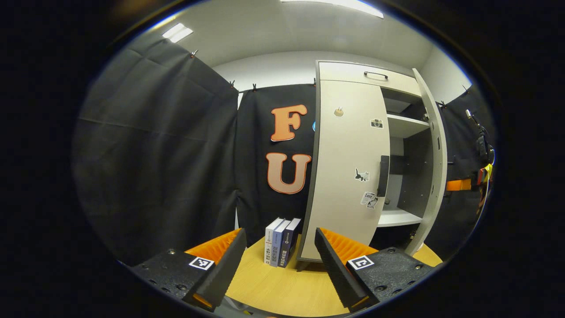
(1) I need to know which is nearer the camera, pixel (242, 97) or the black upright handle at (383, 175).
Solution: the black upright handle at (383, 175)
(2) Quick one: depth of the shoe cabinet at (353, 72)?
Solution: 47.6 cm
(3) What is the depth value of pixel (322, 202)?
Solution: 47.6 cm
